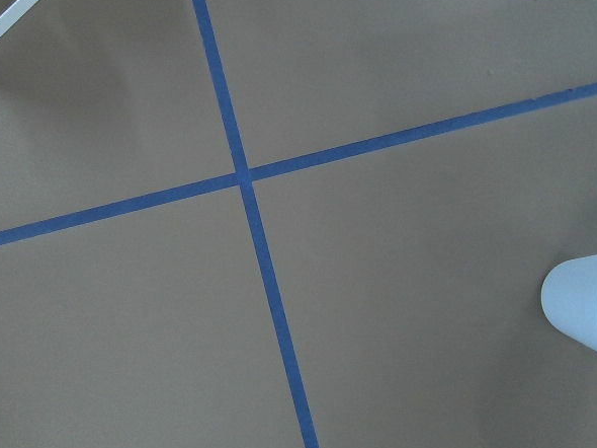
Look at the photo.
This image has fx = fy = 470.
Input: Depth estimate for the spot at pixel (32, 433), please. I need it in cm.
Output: Roughly 33.9 centimeters from the viewpoint.
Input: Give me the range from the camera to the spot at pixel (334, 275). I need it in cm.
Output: The camera is 35.4 centimeters from the spot at pixel (334, 275).
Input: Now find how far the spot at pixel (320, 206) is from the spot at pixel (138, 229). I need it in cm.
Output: I get 13.7 centimeters.
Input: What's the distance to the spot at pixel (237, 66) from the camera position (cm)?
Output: That's 36.0 centimeters.
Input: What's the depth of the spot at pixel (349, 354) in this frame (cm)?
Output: I'd say 35.2 centimeters.
